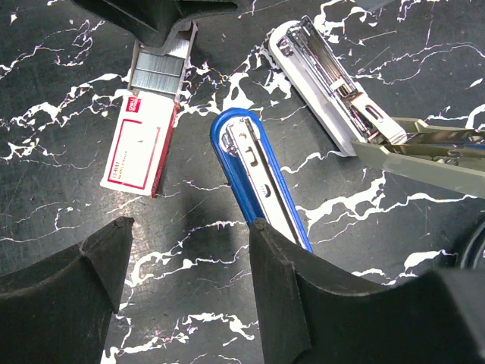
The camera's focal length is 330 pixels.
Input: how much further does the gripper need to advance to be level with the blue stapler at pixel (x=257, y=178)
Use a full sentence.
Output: The approach depth from the fingertips to the blue stapler at pixel (x=257, y=178) is about 5.4 cm.
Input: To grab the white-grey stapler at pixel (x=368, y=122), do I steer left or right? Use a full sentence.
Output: To line up with the white-grey stapler at pixel (x=368, y=122), the gripper must shift right.
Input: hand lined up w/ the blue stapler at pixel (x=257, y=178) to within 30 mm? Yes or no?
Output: no
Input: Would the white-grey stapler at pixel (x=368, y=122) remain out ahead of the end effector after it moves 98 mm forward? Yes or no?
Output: no
